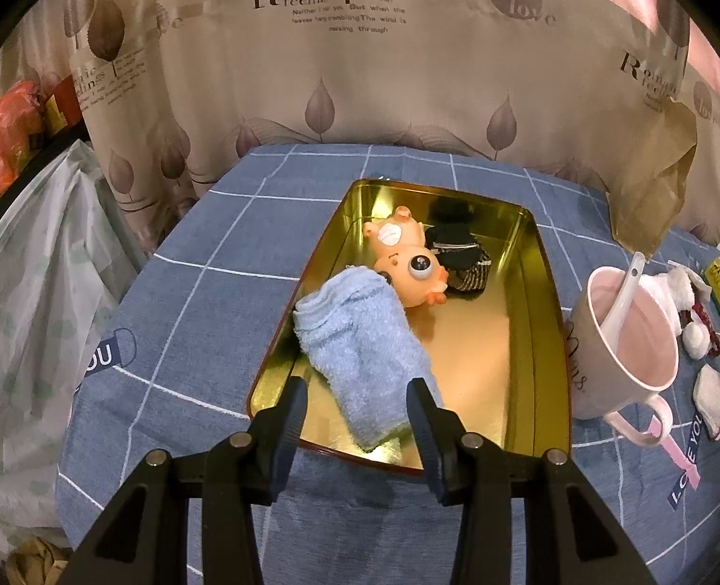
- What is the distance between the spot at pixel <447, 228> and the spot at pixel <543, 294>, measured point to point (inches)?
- About 4.4 inches
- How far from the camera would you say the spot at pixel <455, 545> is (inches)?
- About 4.6 inches
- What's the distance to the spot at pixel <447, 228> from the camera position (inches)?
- About 10.5 inches
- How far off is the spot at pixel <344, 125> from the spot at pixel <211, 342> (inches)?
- About 14.5 inches
